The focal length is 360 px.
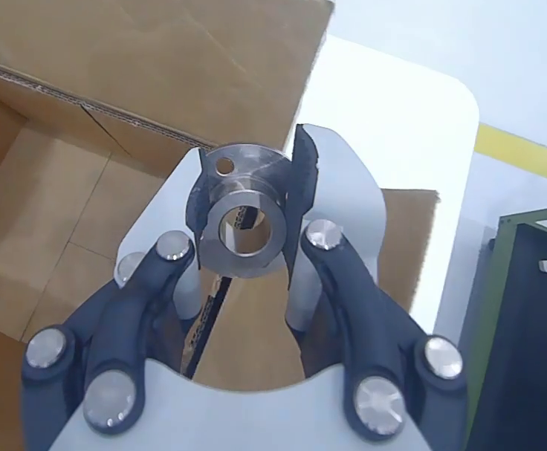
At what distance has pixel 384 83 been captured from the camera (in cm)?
42.9

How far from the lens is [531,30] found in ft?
3.799

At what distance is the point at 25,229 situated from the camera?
1.240 feet

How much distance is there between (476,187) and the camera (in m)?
1.094

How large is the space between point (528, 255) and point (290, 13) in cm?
103.5

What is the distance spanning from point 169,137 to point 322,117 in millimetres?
225

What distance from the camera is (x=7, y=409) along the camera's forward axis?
0.876ft

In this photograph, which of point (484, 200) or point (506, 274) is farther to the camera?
point (484, 200)

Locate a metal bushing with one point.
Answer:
[244, 235]

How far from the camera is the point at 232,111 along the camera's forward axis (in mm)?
213

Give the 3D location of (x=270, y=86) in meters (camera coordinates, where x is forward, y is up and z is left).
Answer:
(0.190, 0.076, 0.003)

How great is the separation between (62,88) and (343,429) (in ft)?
0.902

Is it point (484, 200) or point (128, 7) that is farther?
point (484, 200)

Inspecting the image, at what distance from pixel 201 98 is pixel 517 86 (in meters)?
1.314

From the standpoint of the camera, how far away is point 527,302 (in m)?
0.940

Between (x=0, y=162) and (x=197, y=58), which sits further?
(x=0, y=162)

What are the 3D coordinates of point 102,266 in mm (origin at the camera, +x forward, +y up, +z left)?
(384, -45, 186)

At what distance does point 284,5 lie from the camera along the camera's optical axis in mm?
151
